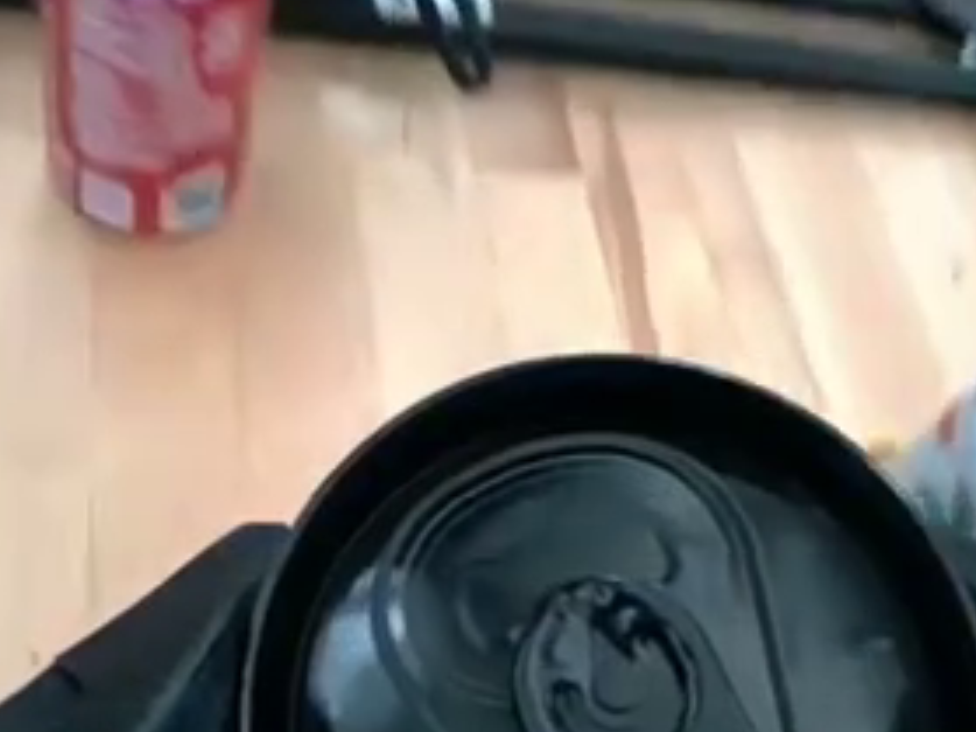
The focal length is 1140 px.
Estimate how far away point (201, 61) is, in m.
0.330
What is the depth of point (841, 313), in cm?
48.1
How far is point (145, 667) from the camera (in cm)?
7.4
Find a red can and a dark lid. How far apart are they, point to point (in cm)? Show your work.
Red can: pixel (159, 15), depth ≈ 31.2 cm
Dark lid: pixel (624, 691), depth ≈ 8.2 cm
Gap in the image plane ≈ 16.2 cm
Depth gap = 31.2 - 8.2 = 23.0 cm
Distance = sqrt(gap in the image plane^2 + depth gap^2) = sqrt(16.2^2 + 23.0^2) = 28.1 cm
